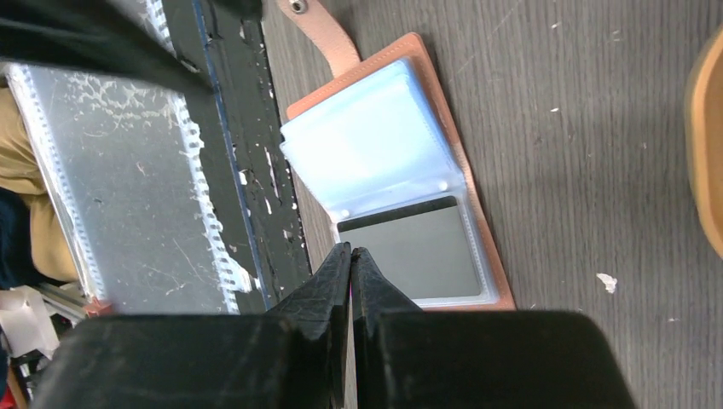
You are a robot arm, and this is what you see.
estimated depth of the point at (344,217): 24 cm
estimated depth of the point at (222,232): 33 cm
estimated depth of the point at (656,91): 14 cm
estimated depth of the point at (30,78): 51 cm
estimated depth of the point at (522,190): 18 cm
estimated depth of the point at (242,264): 33 cm
